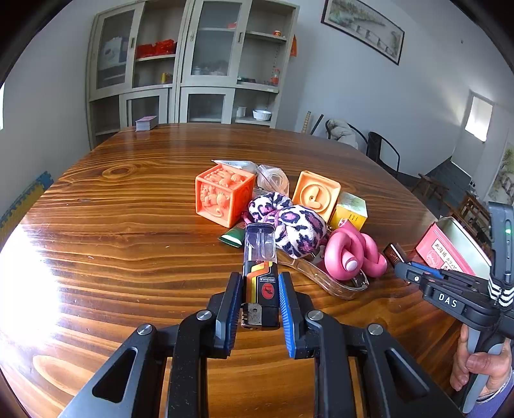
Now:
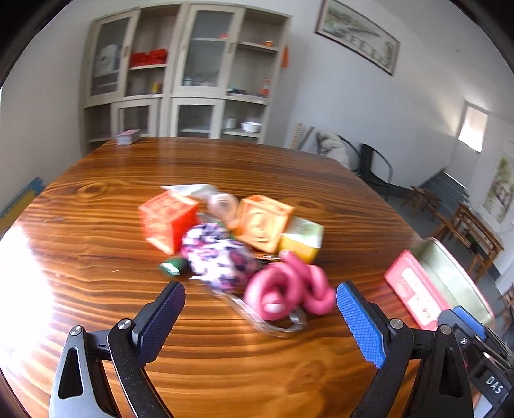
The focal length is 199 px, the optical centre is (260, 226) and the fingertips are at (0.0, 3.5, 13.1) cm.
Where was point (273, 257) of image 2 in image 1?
[328, 227]
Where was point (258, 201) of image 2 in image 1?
[311, 174]
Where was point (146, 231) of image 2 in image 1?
[201, 204]
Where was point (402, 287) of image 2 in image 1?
[432, 257]
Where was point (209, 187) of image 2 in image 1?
[252, 164]
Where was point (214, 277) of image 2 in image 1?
[294, 240]
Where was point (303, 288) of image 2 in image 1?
[363, 252]
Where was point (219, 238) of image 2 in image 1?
[286, 205]
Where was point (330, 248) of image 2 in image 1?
[369, 222]
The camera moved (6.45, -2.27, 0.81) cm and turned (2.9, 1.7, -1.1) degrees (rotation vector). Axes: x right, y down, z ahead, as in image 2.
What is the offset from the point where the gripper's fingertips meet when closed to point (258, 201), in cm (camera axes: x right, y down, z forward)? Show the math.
Match in image 1: (311, 174)
Lens distortion: small
Without the rotation = (311, 174) rotated by (-2.9, -1.7, 1.1) degrees = (305, 186)
Parallax in x = 305 − 258 = 47 px
Pixels from centre = 305 − 260 = 45 px
Depth = (focal length × move right − pixels from centre × move ahead) / parallax = (199 × 6.45 − 45 × 0.81) / 47 = (1283.55 − 36.45) / 47 = 1247.1 / 47 = 26.5 cm
Right of the camera = (x − centre x) × depth / focal length = (258 − 260) × 26.5 / 199 = -0.3 cm
Down from the camera = (y − centre y) × depth / focal length = (201 − 226) × 26.5 / 199 = -3.3 cm
Offset = (right, down, depth) − fingertips = (-0.3, -3.3, 26.5) − (0.0, 3.5, 13.1) = (-0.3, -6.8, 13.4) cm
Between the fingers? no
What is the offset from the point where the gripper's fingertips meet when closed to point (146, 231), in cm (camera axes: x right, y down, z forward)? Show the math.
Match in image 1: (201, 204)
Lens distortion: too large to triangulate
Depth by eye ≈ 23.0 cm
Right of the camera ≈ -14.8 cm
Down from the camera ≈ 0.7 cm
Offset = (right, down, depth) − fingertips = (-14.8, 0.7, 23.0) − (0.0, 3.5, 13.1) = (-14.8, -2.8, 9.9) cm
Between the fingers? no
